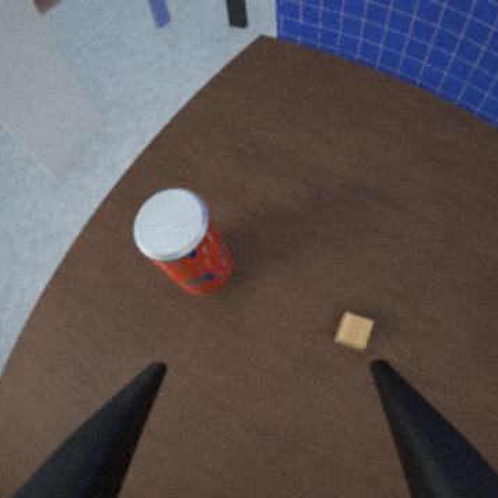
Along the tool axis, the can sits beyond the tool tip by 4.6 inches.
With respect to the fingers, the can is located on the left.
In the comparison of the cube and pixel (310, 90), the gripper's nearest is the cube.
